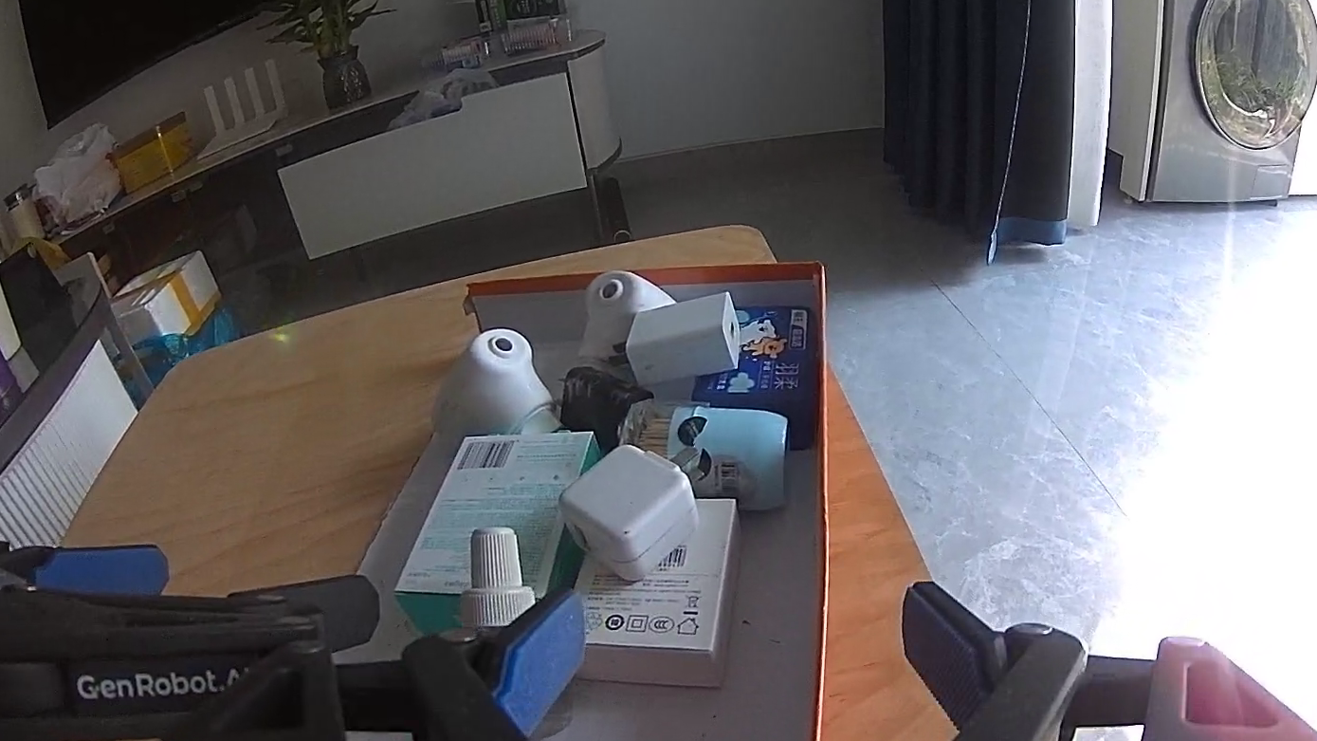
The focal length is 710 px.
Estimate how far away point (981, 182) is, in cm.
121.8
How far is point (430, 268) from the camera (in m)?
1.45
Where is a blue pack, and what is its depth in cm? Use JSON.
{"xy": [777, 374], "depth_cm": 33.4}
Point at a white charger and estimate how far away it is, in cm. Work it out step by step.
Location: (630, 510)
Opposite edges: (585, 550), (679, 468)
Apparent size = sqrt((679 - 585)^2 + (550 - 468)^2) = 125 px
Physical size ≈ 4.6 cm
Depth = focal length * physical size / apparent size = 710 * 4.6 / 125 = 26.1 cm
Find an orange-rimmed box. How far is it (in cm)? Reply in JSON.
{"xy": [750, 733], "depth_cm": 22.3}
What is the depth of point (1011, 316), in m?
1.11
